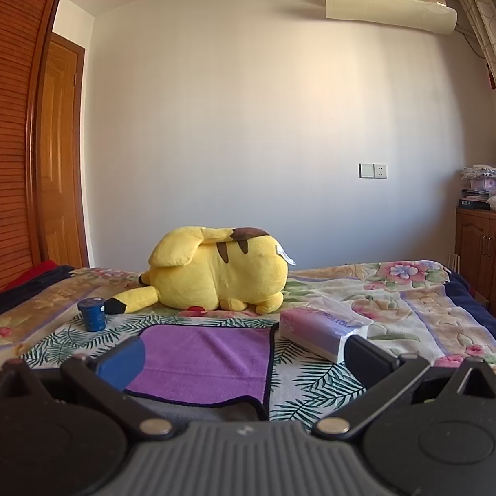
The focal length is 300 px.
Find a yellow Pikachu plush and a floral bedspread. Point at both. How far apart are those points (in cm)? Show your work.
Yellow Pikachu plush: at (229, 269), depth: about 78.9 cm
Floral bedspread: at (408, 306), depth: about 72.9 cm
Offset in the image plane: about 49.2 cm
Depth offset = 78.9 - 72.9 = 6.0 cm
Total distance = sqrt(offset in the image plane^2 + depth offset^2) = sqrt(49.2^2 + 6.0^2) = 49.6 cm
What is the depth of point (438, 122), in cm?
144.1
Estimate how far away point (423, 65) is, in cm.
135.6
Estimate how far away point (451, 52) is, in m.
1.28
